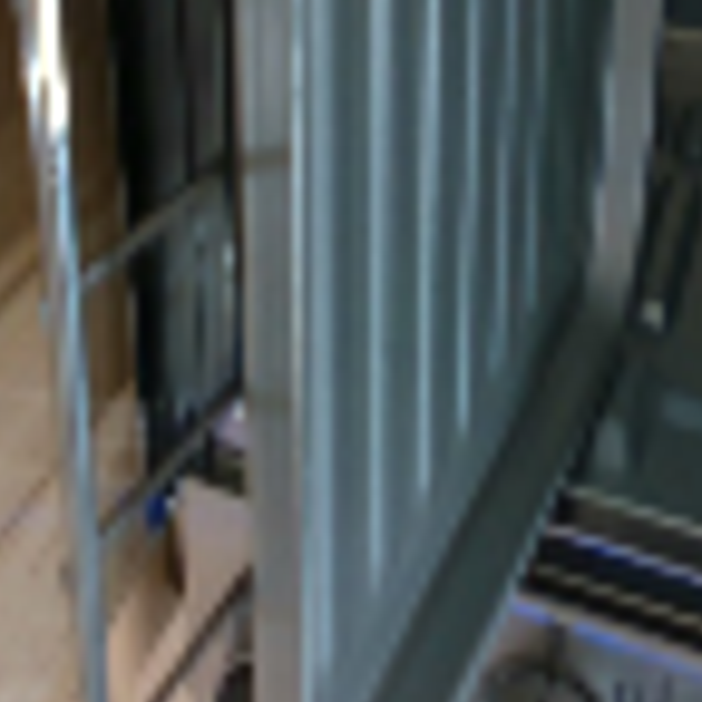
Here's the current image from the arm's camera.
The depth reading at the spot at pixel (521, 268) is 10.6 inches.
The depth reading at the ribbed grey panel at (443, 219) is 8.6 inches.
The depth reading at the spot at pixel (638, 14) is 12.2 inches.
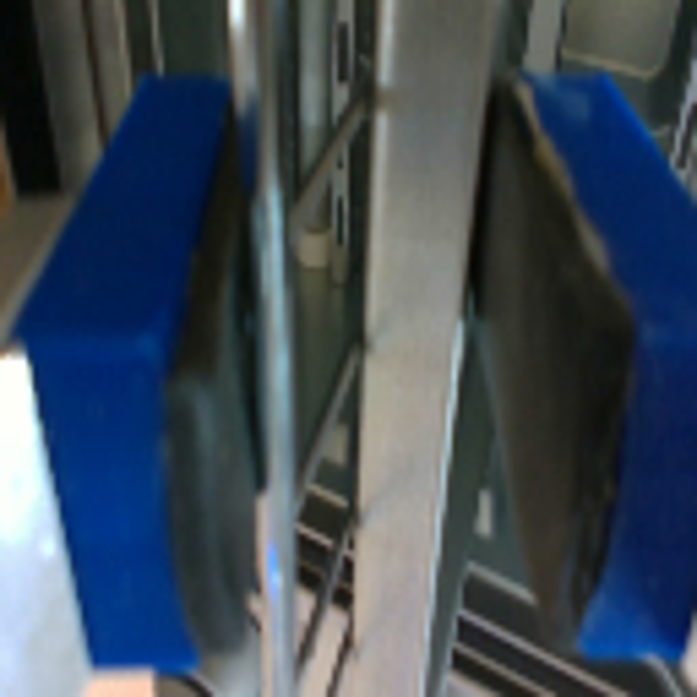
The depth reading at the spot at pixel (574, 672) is 7.2 inches.
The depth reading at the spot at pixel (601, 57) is 13.9 inches.
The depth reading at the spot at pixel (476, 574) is 7.7 inches.
